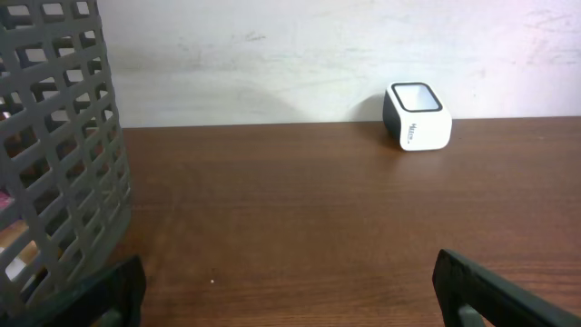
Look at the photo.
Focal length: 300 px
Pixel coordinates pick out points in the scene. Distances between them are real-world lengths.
Between pixel <226, 107> and pixel <523, 241>, the distance is 21 inches.
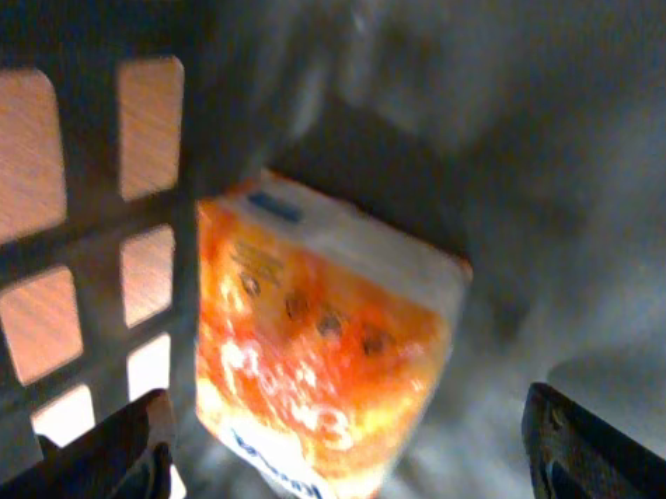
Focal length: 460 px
Between pixel <599, 156> and pixel <509, 31>, the distance is 1 inch.
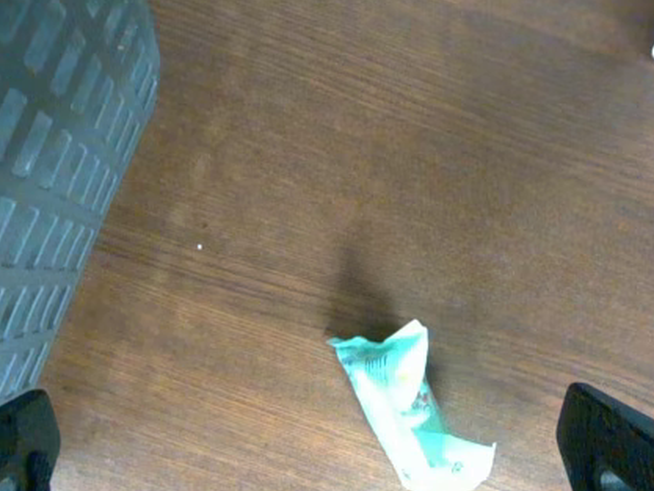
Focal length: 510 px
Between pixel <290, 240> and pixel <87, 140>, the distance is 6 inches.
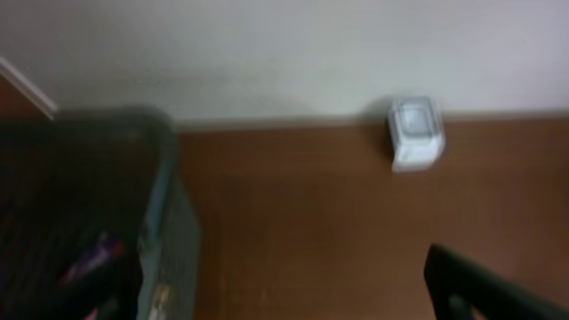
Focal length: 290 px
Between pixel <402, 184> and pixel <108, 60>, the distance is 25 inches.
